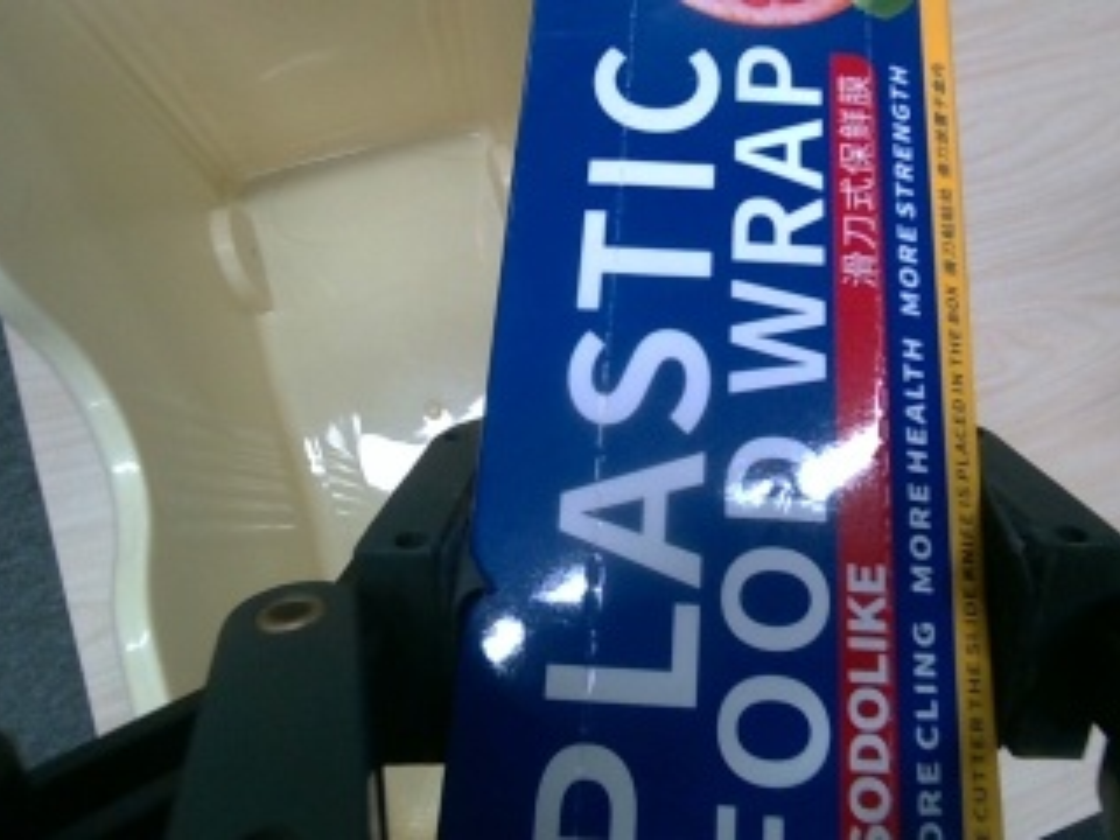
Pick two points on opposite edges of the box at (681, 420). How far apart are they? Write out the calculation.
Physical size ≈ 5.4 cm
Edges: (488, 420), (971, 420)
Size in pixels = 971 - 488 = 483 px
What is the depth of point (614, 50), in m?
0.10
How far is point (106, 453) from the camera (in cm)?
22.1
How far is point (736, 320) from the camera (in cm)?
8.7
